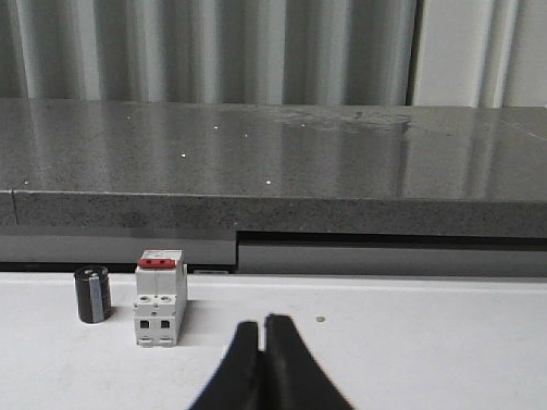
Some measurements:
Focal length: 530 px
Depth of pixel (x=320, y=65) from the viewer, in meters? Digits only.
1.12
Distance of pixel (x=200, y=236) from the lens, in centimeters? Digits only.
57
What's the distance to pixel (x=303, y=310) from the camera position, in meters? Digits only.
0.51
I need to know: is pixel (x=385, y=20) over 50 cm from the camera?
Yes
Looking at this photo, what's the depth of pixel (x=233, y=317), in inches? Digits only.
20
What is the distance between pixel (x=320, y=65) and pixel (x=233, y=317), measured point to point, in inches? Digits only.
29
